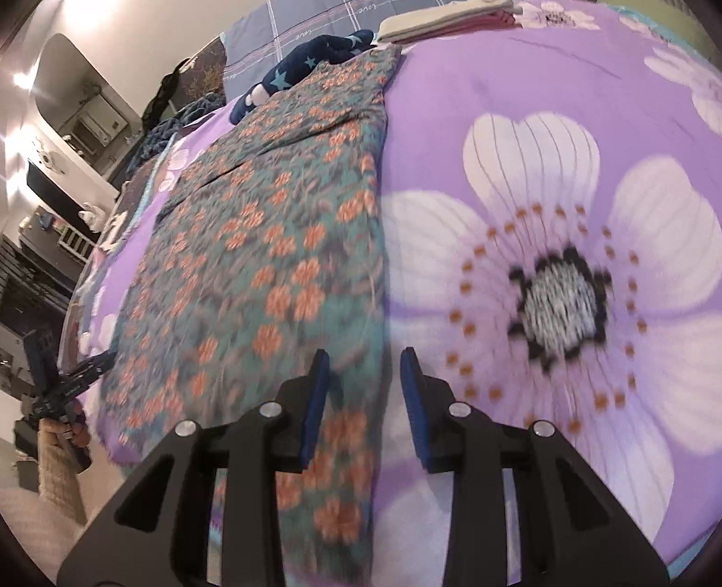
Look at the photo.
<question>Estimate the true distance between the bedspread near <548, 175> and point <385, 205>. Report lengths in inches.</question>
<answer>About 3.9 in apart.</answer>
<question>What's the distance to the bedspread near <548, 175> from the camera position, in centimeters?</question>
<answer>Depth: 11.7 cm.</answer>
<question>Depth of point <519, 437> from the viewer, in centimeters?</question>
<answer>6.7 cm, roughly.</answer>
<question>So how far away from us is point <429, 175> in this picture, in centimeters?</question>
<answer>Its depth is about 15.7 cm.</answer>
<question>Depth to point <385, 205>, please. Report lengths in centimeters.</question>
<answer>It's about 16.7 cm away.</answer>
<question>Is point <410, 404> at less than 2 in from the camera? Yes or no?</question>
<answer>No</answer>
